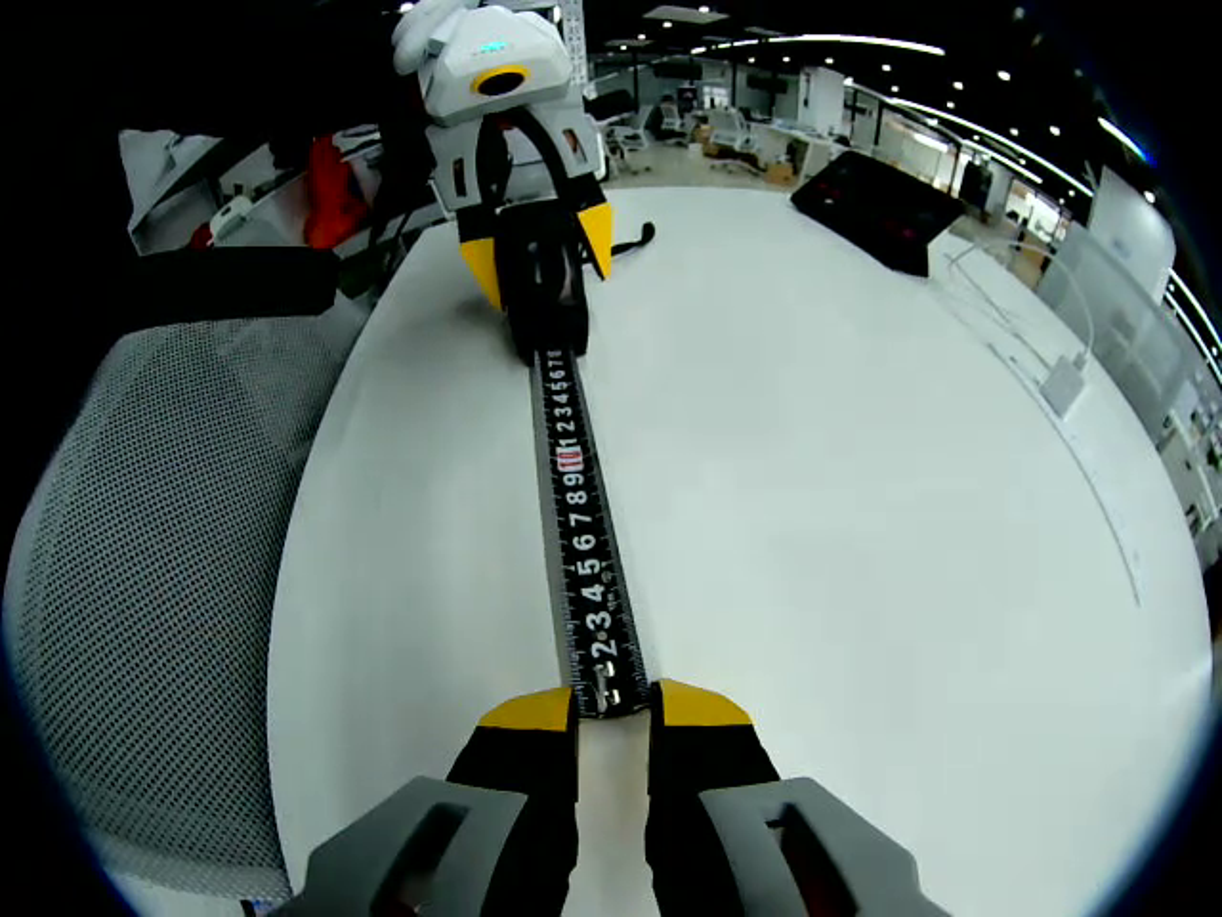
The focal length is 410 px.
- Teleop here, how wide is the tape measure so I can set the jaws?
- 26 millimetres.
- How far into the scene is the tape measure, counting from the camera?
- 117 millimetres.
